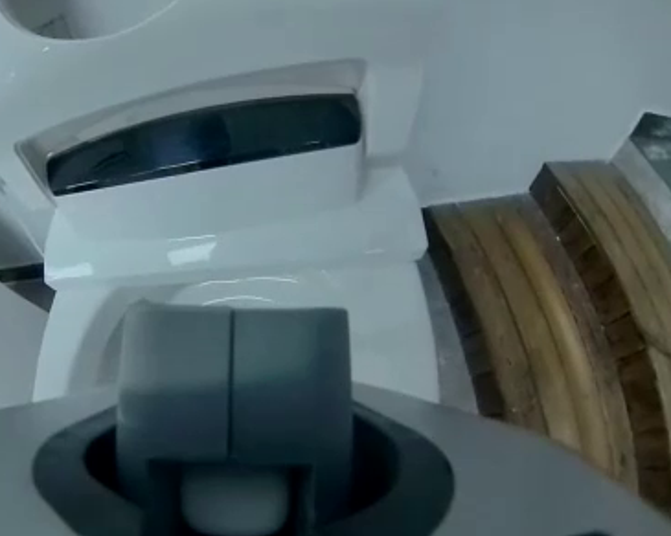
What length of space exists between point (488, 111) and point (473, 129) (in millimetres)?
47

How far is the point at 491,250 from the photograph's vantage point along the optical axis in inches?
25.88

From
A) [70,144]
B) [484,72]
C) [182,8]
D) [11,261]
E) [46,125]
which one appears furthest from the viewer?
[11,261]

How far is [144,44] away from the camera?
0.11 metres

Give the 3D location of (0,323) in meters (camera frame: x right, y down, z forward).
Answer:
(-0.784, 0.173, 0.361)

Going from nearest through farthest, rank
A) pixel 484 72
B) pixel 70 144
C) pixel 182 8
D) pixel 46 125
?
pixel 182 8 < pixel 46 125 < pixel 70 144 < pixel 484 72

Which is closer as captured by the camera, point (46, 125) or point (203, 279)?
point (46, 125)

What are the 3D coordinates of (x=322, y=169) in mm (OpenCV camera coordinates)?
(-8, -78, 215)

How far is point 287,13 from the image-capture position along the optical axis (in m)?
0.12

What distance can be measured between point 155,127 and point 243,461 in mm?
231

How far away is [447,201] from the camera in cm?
71.5

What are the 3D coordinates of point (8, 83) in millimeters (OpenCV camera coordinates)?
(-218, -130, 79)

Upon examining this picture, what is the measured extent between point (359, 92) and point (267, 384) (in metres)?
0.21

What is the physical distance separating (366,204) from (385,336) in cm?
11.5

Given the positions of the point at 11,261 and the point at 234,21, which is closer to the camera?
the point at 234,21

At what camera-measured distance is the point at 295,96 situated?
0.19 meters

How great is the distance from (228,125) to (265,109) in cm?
3.2

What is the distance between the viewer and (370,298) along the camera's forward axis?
0.852 ft

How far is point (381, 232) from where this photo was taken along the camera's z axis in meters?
0.25

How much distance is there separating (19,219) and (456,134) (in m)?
1.04

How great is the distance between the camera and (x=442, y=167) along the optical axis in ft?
2.00

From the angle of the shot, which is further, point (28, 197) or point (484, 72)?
point (484, 72)

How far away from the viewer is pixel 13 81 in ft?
0.27
